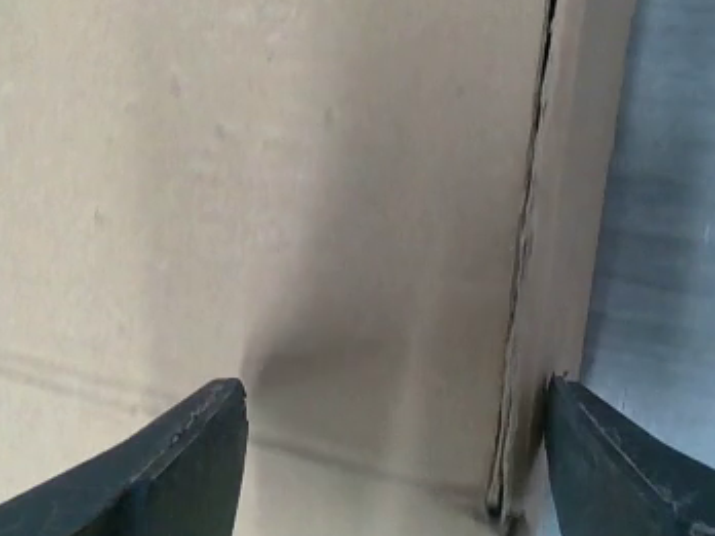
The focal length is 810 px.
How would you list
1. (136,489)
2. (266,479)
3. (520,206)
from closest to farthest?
(136,489)
(520,206)
(266,479)

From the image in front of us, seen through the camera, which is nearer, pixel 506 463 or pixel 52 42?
pixel 506 463

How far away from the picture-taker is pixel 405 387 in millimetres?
140

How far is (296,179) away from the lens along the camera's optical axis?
0.464 ft

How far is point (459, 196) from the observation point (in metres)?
0.130

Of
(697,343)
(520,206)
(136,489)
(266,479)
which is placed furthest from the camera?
(697,343)

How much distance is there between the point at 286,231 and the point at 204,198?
0.018 metres

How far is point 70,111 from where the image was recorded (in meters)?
0.159

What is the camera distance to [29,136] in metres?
0.165

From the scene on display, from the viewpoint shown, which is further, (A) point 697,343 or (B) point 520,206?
(A) point 697,343

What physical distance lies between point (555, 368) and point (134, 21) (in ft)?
0.338

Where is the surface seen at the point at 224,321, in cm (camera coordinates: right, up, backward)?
(-2.5, -1.0, -15.3)

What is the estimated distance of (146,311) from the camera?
0.161 metres

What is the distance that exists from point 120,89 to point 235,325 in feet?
0.160

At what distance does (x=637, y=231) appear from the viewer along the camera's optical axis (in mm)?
179

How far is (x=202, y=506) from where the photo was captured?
0.119 metres

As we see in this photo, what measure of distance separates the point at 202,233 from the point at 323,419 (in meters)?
0.041

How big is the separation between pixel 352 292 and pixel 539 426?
4.4 centimetres

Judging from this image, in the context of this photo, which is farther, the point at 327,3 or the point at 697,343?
the point at 697,343

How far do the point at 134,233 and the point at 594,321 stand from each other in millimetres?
105

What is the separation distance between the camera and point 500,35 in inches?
4.82

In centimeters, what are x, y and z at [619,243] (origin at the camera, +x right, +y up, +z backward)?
(6.0, 0.6, -18.1)

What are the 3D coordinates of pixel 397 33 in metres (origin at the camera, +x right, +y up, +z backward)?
(0.007, 0.037, -0.129)
